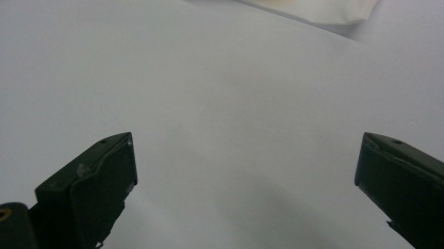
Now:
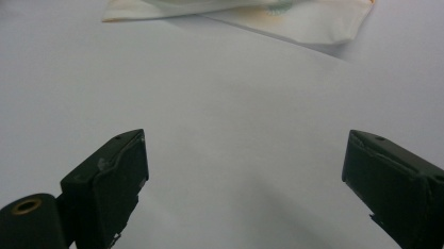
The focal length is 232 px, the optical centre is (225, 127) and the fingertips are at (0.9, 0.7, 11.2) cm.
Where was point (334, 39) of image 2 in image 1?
[347, 19]
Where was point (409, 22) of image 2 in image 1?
[425, 4]
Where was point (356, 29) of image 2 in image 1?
[370, 8]
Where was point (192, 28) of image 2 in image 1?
[203, 5]
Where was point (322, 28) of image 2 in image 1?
[335, 7]
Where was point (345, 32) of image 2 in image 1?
[359, 12]
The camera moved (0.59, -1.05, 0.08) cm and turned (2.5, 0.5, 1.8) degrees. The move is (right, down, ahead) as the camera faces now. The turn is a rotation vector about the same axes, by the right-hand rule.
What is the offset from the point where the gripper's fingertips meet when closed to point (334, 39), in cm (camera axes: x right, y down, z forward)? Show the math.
Same point in image 1: (347, 19)
Lens distortion: small
With the camera's turn undone = (347, 19) rotated by (-2.5, -0.5, -1.8) degrees = (339, 28)
Parallax in y = 28 − 39 = -11 px
Pixels from centre = 28 − 127 = -99 px
Depth = (focal length × move down − pixels from centre × move ahead) / parallax = (232 × (-1.05) − (-99) × 0.08) / (-11) = (-243.6 − (-7.92)) / (-11) = -235.68 / (-11) = 21.4 cm
Right of the camera = (x − centre x) × depth / focal length = (334 − 225) × 21.4 / 232 = 10.1 cm
Down from the camera = (y − centre y) × depth / focal length = (39 − 127) × 21.4 / 232 = -8.1 cm
Offset = (right, down, depth) − fingertips = (10.1, -8.1, 21.4) − (0.9, 0.7, 11.2) = (9.2, -8.8, 10.2) cm
If I closed now, would that point be between the fingertips? no
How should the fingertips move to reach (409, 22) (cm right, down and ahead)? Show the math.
Same point in image 1: (425, 4)
Lens distortion: small
With the camera's turn undone = (425, 4) rotated by (-2.5, -0.5, -1.8) degrees = (413, 12)
Parallax in y = 12 − 22 = -10 px
Pixels from centre = 12 − 127 = -115 px
Depth = (focal length × move down − pixels from centre × move ahead) / parallax = (232 × (-1.05) − (-115) × 0.08) / (-10) = (-243.6 − (-9.2)) / (-10) = -234.4 / (-10) = 23.4 cm
Right of the camera ≈ 18.7 cm
Down from the camera ≈ -10.7 cm
Offset = (right, down, depth) − fingertips = (18.7, -10.7, 23.4) − (0.9, 0.7, 11.2) = (17.8, -11.4, 12.2) cm
If I closed now, would that point be between the fingertips? no
